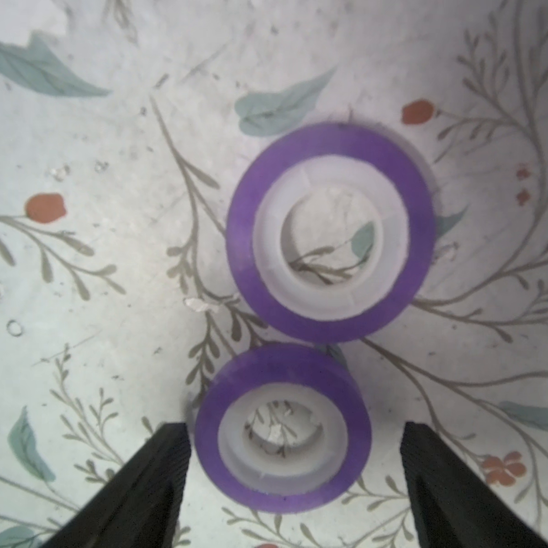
the purple tape roll @ 268,482 offset from gripper (L/R) (mm; positive means right): -9
